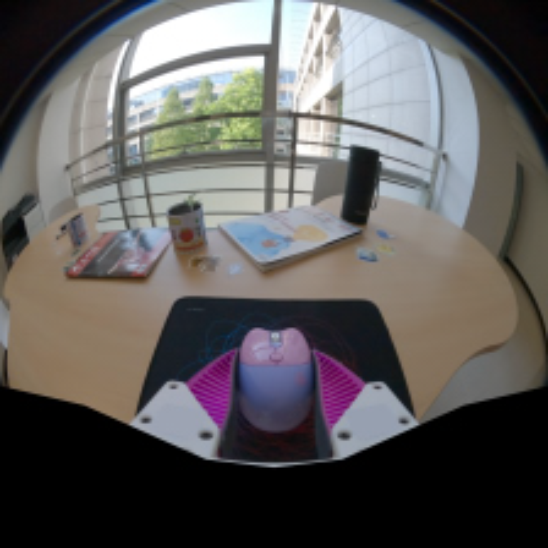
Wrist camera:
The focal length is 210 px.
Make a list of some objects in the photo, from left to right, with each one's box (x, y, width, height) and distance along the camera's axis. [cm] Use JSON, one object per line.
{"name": "red and gray magazine", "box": [66, 228, 105, 48], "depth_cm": 39.2}
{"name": "black mouse pad", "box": [137, 296, 276, 166], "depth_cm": 25.6}
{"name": "green potted plant", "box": [166, 193, 40, 59], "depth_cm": 36.8}
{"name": "small sticker", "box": [188, 254, 32, 18], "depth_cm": 38.0}
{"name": "gray chair", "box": [311, 159, 36, 47], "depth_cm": 115.5}
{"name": "black cylindrical speaker", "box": [340, 144, 42, 81], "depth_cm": 45.1}
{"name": "small sticker", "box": [357, 247, 22, 15], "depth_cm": 42.8}

